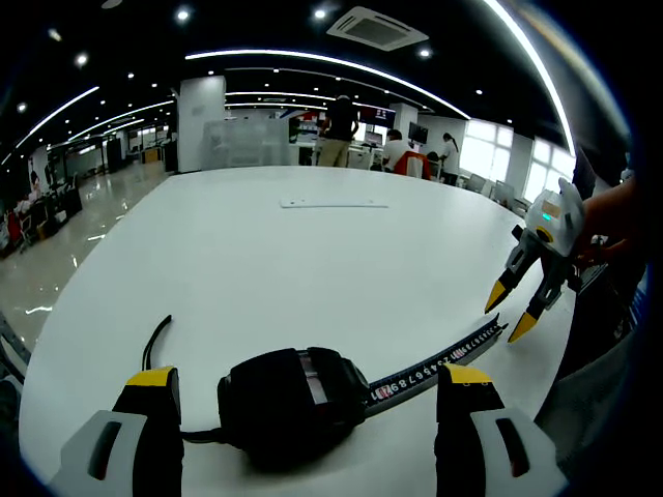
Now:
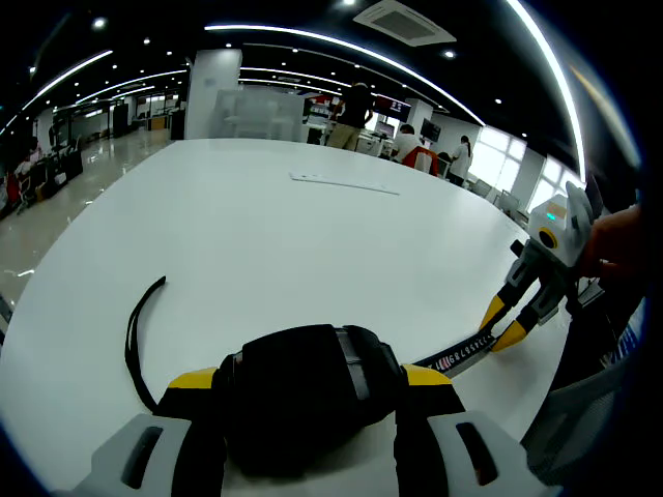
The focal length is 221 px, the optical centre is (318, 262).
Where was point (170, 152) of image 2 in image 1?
[165, 189]
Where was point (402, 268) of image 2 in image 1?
[394, 282]
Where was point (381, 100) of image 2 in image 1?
[366, 110]
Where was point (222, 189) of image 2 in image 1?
[217, 225]
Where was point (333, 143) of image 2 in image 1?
[324, 160]
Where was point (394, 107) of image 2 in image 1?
[379, 115]
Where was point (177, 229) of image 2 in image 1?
[178, 268]
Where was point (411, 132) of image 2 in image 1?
[399, 137]
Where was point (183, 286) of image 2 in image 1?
[189, 322]
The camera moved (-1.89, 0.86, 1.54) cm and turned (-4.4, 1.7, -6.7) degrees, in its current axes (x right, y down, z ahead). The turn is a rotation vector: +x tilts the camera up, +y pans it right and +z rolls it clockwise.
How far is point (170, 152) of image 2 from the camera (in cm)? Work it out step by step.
In image 1: (165, 189)
Lens distortion: too large to triangulate
Depth ≈ 54.7 cm
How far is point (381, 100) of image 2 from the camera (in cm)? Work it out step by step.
In image 1: (366, 110)
Lens distortion: too large to triangulate
Depth ≈ 323.0 cm
